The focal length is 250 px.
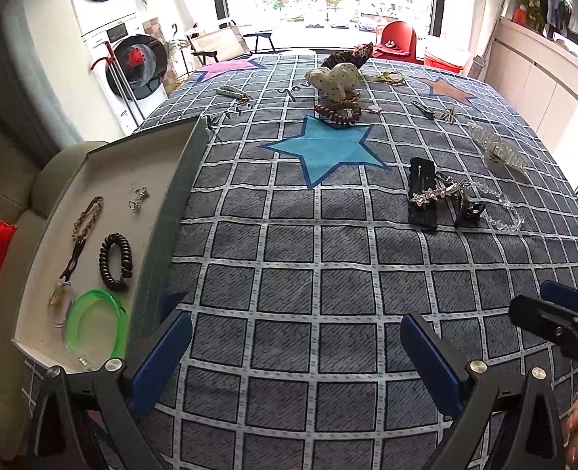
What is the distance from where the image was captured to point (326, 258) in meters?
0.181

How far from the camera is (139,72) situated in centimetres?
120.0

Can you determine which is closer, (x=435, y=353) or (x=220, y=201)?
(x=435, y=353)

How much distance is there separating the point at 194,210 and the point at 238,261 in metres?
0.074

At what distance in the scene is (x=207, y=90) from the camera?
0.398 metres

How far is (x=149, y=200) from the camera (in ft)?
0.764

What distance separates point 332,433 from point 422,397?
0.062 metres

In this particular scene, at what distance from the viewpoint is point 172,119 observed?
1.119 ft

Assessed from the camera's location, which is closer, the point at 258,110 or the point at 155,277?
the point at 155,277

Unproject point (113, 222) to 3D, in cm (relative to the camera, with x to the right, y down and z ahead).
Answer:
(-19.1, -1.5, 22.3)

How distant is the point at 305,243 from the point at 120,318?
15.8cm

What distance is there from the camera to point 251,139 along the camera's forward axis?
0.905ft

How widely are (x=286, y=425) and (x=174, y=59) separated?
207.3cm

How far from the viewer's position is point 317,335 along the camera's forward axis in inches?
5.93

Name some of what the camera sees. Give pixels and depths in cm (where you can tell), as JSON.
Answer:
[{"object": "shallow white tray", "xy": [50, 223]}, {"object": "black coil hair tie", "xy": [115, 261]}, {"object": "blue star", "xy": [324, 148], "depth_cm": 25.5}, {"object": "brown coil tie", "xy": [338, 112]}, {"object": "spotted white scrunchie", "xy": [334, 80], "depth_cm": 29.1}, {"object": "braided bracelet", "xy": [88, 217]}]

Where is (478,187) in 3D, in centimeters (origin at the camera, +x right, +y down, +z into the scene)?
(20.3, -5.3, 20.9)

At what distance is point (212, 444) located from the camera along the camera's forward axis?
0.111 metres

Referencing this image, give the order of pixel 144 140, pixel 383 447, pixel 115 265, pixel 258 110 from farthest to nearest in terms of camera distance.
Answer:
pixel 258 110 > pixel 144 140 > pixel 115 265 > pixel 383 447
